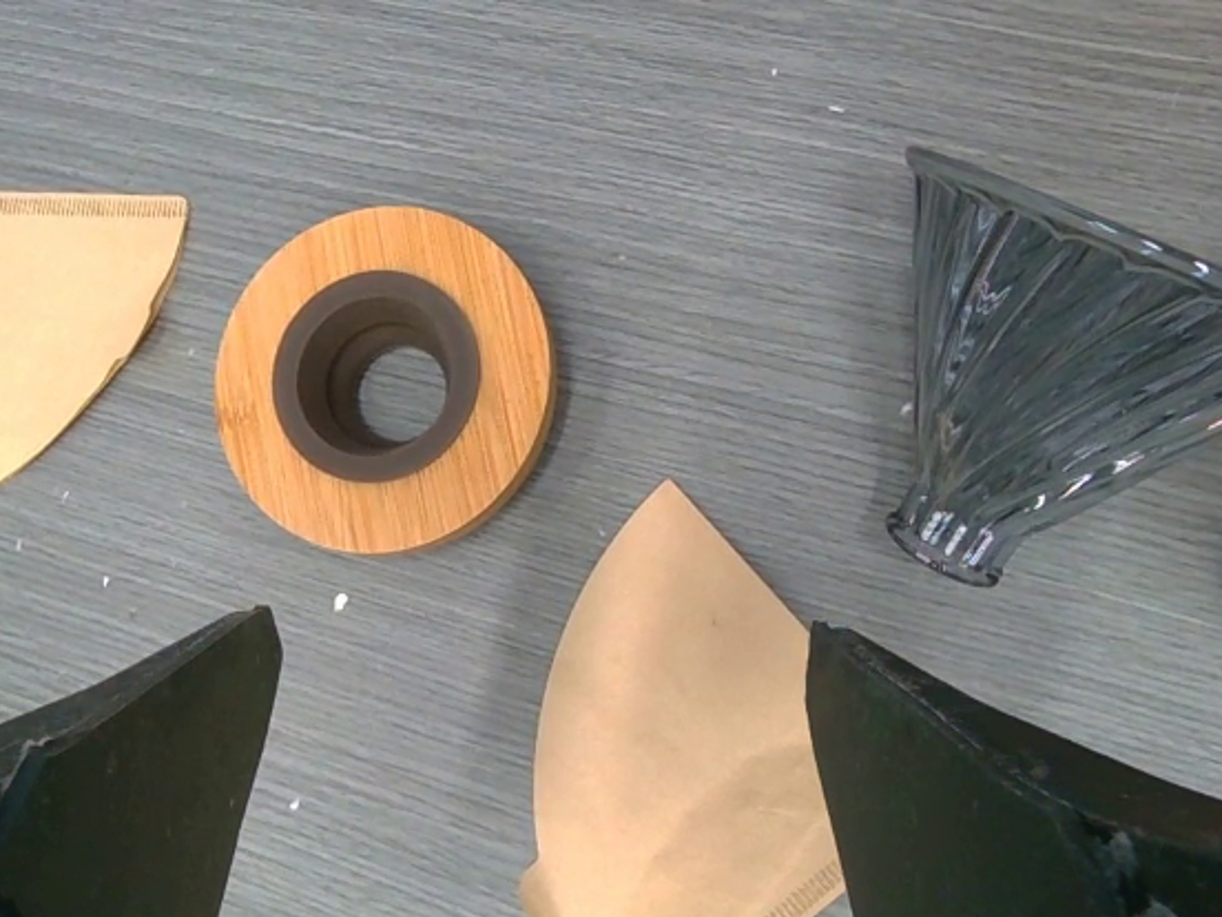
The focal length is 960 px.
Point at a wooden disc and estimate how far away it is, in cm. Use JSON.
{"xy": [375, 497], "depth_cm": 26.6}
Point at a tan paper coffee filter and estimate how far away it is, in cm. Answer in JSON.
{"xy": [682, 876], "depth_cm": 26.2}
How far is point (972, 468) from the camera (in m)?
0.22
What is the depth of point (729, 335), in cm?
27.7
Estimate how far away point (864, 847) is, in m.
0.12
